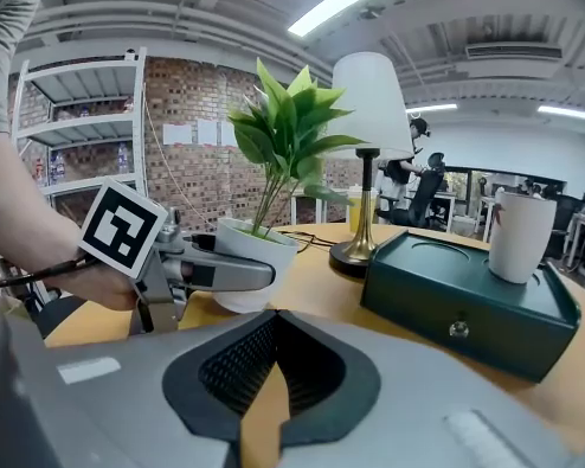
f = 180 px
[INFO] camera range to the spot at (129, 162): 4 feet
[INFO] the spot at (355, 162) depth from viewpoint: 12 feet
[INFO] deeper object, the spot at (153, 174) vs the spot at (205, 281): The spot at (153, 174)
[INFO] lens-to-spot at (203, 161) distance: 6 feet
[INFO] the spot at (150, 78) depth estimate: 4 feet
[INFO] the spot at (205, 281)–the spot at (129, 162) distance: 7 feet
